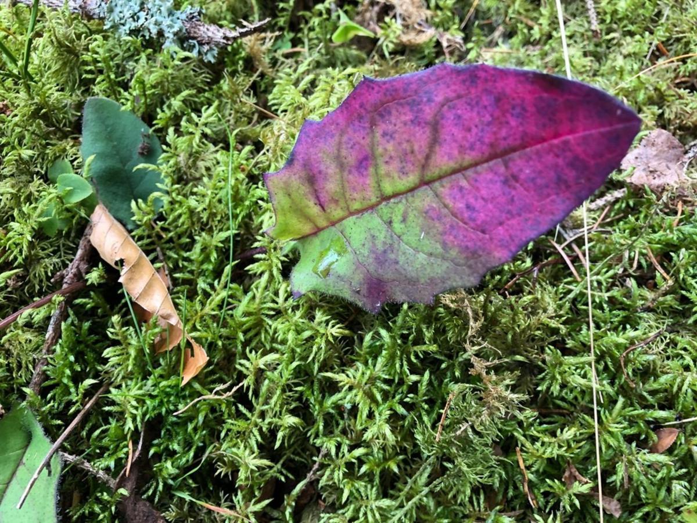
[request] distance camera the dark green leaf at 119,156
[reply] ~7.0 inches
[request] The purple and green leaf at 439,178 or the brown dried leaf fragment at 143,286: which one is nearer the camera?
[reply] the purple and green leaf
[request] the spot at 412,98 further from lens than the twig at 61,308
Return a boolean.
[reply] false
